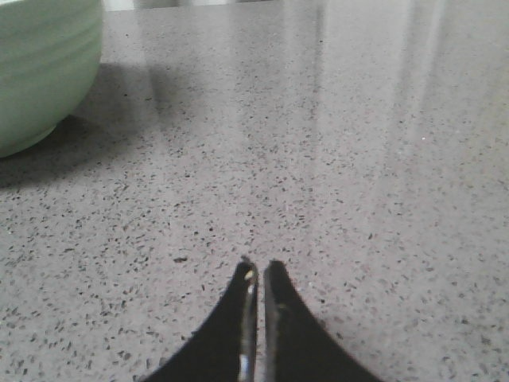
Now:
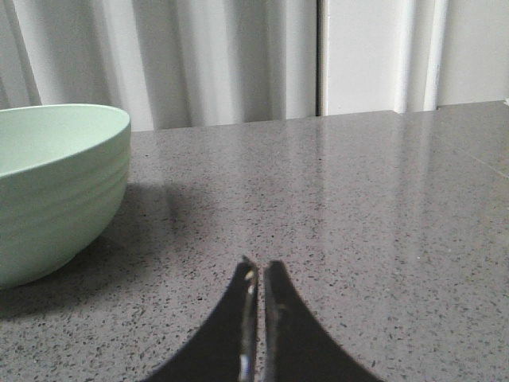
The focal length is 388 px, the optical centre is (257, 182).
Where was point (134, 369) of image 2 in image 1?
[116, 240]
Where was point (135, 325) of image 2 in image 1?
[118, 200]
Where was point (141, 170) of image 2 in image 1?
[121, 50]
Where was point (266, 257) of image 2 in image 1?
[259, 137]
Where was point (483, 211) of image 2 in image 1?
[496, 94]
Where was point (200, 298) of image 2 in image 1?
[187, 175]
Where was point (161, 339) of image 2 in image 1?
[146, 213]
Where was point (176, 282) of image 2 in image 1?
[162, 160]
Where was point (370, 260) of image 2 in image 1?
[371, 141]
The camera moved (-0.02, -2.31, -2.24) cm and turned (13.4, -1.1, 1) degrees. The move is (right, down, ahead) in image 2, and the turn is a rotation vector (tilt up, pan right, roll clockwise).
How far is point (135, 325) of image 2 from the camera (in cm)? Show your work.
Match in image 1: (118, 200)
Lens distortion: small
Without the rotation = (118, 200) rotated by (-13.4, 1.1, -1) degrees = (122, 296)
Disparity in y = 296 - 325 = -29 px
Pixels from centre = 296 - 182 = 114 px
Depth = (focal length * move down - pixels from centre * move ahead) / disparity = (388 * (-2.31) - 114 * (-2.24)) / (-29) = (-896.28 - (-255.36)) / (-29) = -640.92 / (-29) = 22.1 cm
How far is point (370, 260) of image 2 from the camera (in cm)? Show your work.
Match in image 1: (371, 141)
Lens distortion: small
Without the rotation = (371, 141) rotated by (-13.4, 1.1, -1) degrees = (379, 230)
Disparity in y = 230 - 260 = -30 px
Pixels from centre = 230 - 182 = 48 px
Depth = (focal length * move down - pixels from centre * move ahead) / disparity = (388 * (-2.31) - 48 * (-2.24)) / (-30) = (-896.28 - (-107.52)) / (-30) = -788.76 / (-30) = 26.3 cm
